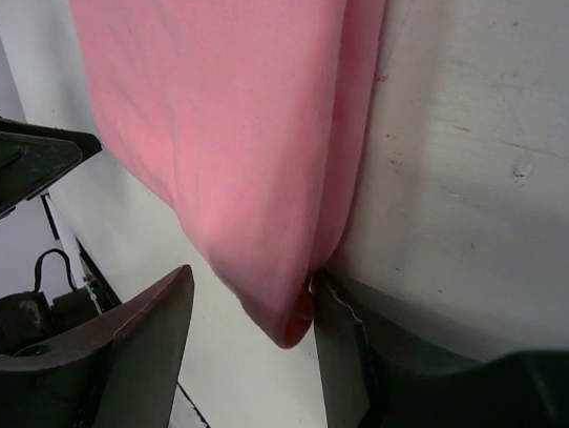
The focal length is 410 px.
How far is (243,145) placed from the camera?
127 mm

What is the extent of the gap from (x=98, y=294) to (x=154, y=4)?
0.474 meters

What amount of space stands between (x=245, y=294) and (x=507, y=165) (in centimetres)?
9.4

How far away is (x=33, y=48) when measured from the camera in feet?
1.442

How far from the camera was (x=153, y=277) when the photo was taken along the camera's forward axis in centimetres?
32.8

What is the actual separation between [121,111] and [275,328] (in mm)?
159

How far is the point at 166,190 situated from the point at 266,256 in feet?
0.320

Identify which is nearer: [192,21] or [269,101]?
[269,101]

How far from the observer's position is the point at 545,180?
0.266ft

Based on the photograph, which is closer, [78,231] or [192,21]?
[192,21]

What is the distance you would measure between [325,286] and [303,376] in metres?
0.075

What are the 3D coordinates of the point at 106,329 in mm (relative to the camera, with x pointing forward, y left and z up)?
(86, 39, -25)

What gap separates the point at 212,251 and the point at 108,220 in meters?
0.287

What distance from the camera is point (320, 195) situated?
116 millimetres

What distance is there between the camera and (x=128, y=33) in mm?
194

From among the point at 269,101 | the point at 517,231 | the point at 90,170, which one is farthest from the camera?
the point at 90,170

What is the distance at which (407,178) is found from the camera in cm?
10.7

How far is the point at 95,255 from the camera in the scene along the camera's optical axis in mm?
534

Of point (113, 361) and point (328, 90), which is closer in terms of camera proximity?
point (113, 361)

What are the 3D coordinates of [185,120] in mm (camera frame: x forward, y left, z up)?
(154, 37, 35)

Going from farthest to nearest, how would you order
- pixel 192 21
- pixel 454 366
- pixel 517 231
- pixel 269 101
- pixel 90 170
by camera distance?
1. pixel 90 170
2. pixel 192 21
3. pixel 269 101
4. pixel 517 231
5. pixel 454 366

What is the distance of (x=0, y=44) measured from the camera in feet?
2.116

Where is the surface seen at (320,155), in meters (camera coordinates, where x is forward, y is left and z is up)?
(0.109, -0.009, 0.015)
